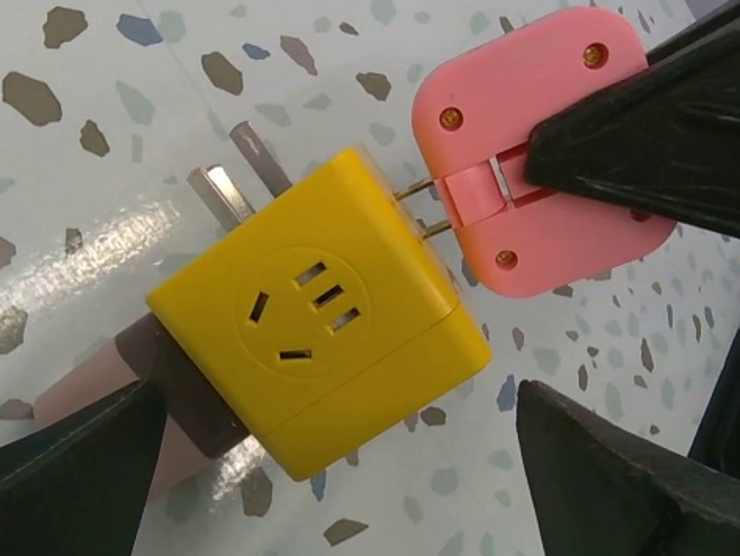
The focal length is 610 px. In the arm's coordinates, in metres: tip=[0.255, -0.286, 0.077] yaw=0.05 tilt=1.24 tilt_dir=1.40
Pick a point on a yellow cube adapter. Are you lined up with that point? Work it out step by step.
Yellow cube adapter: at (315, 329)
Spot straight below the gripper: (337, 393)
Gap right in the picture ~ -0.013 m
Gap up in the picture ~ 0.011 m
Picture right, in the arm's axes = (cos(yaw), sin(yaw)) = (cos(0.05), sin(0.05)) = (0.999, 0.050)
Picture up, in the arm's axes = (-sin(yaw), cos(yaw)) = (-0.050, 0.999)
Move = gap right * picture right + gap up * picture up = -0.013 * (0.999, 0.050) + 0.011 * (-0.050, 0.999) = (-0.014, 0.010) m
New position = tip + move = (0.255, -0.286) + (-0.014, 0.010) = (0.241, -0.276) m
Distance to move = sqrt((-0.014)**2 + 0.010**2) = 0.017 m
Lined up (within 0.02 m)? 0.017 < 0.02, so yes
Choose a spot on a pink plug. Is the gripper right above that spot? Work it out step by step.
Pink plug: at (502, 104)
Spot straight below the gripper: (337, 393)
Gap right in the picture ~ 0.019 m
Gap up in the picture ~ 0.065 m
Picture right, in the arm's axes = (cos(yaw), sin(yaw)) = (cos(0.05), sin(0.05)) = (0.999, 0.050)
Picture up, in the arm's axes = (-sin(yaw), cos(yaw)) = (-0.050, 0.999)
Move = gap right * picture right + gap up * picture up = 0.019 * (0.999, 0.050) + 0.065 * (-0.050, 0.999) = (0.016, 0.066) m
New position = tip + move = (0.255, -0.286) + (0.016, 0.066) = (0.271, -0.220) m
Distance to move = sqrt(0.016**2 + 0.066**2) = 0.068 m
Lined up (within 0.02 m)? 0.068 >= 0.02, so no
